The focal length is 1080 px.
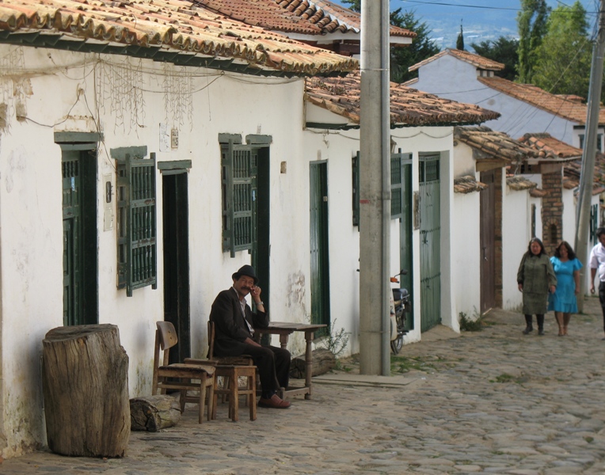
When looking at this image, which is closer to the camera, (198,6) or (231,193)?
(231,193)

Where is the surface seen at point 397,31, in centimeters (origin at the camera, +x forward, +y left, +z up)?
(1661, -145, 317)

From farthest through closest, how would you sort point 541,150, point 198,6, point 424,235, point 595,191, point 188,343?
point 595,191, point 541,150, point 424,235, point 198,6, point 188,343

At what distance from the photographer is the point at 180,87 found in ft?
30.5

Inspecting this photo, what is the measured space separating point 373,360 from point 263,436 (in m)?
3.32

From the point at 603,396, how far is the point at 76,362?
247 inches

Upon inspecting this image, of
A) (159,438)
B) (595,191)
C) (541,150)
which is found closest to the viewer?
(159,438)

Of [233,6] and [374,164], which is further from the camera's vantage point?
[233,6]

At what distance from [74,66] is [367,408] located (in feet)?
13.7

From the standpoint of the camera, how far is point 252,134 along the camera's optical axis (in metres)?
10.8

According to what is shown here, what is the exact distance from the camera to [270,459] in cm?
747

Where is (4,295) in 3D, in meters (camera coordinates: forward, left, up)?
(6.70, 1.85, -0.36)

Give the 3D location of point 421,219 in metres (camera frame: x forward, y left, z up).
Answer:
(16.38, -1.81, 0.27)

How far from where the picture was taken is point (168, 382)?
29.5ft

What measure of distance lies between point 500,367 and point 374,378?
2400mm

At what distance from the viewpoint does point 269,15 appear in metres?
15.1

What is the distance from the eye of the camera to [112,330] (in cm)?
708

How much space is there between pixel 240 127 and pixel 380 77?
5.31 feet

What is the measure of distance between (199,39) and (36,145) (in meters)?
1.83

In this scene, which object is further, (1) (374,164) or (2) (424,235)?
(2) (424,235)

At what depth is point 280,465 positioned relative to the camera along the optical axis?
7.36 metres

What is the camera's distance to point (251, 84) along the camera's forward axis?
10.8 meters

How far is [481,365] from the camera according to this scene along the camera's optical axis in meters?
13.2
